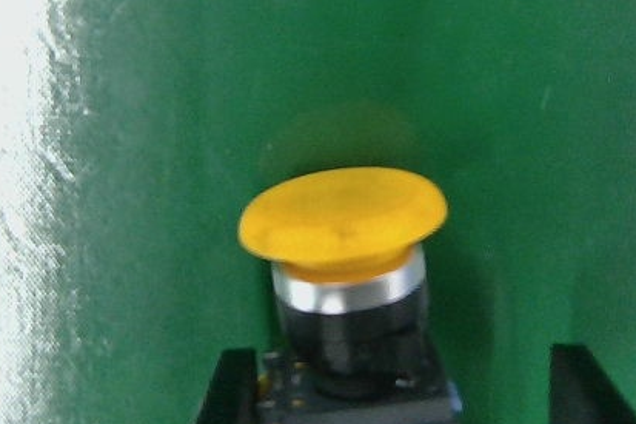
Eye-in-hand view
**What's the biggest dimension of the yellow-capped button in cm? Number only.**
4.1

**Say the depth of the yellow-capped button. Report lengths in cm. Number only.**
13.9

